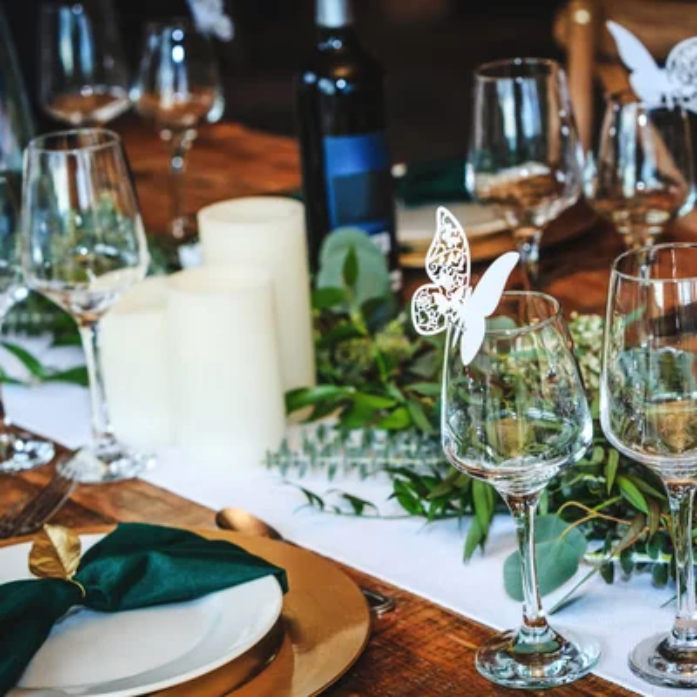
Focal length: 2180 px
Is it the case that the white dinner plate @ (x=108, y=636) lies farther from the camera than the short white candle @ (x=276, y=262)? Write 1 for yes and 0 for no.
0
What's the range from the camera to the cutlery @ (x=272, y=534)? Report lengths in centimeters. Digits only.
127.8
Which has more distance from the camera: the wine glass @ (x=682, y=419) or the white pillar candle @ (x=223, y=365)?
white pillar candle
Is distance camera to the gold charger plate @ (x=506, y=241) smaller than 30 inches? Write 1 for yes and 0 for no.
0
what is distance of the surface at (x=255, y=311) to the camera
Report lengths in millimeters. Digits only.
1387
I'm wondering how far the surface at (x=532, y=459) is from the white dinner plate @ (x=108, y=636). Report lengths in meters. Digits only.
0.245
